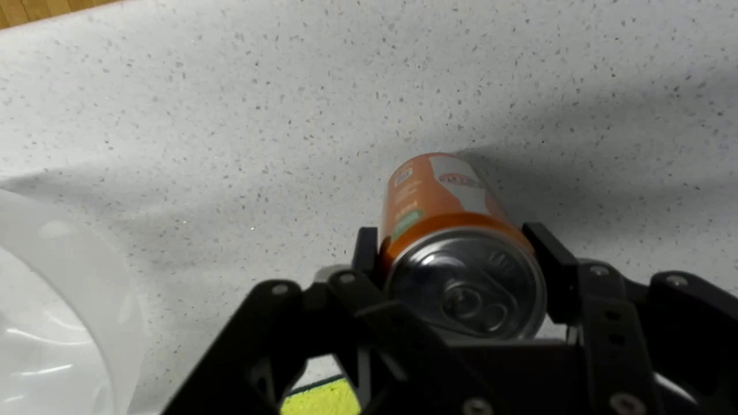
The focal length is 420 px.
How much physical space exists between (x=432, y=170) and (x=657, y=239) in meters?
0.196

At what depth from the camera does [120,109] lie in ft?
0.855

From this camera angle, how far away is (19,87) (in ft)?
0.846

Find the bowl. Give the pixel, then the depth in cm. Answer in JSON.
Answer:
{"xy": [118, 310], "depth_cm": 23.7}

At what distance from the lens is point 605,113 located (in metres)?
0.255

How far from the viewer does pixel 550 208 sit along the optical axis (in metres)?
0.277

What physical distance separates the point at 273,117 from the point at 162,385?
9.38 inches

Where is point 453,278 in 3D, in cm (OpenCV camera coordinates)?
(2.5, 2.2, 13.2)

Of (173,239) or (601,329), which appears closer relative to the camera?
(601,329)

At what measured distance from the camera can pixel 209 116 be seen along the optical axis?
0.855 feet

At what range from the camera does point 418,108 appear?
0.840 feet

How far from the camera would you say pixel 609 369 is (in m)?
0.079

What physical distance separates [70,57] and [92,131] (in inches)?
1.72

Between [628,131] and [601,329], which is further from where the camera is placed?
[628,131]

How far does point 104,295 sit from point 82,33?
0.499ft

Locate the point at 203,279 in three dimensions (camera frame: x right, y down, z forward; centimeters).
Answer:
(-12.0, 5.0, 30.2)

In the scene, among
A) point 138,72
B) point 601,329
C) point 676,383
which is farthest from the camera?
point 138,72

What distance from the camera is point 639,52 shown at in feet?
0.794

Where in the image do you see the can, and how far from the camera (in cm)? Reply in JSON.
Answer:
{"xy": [441, 192], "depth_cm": 15.5}
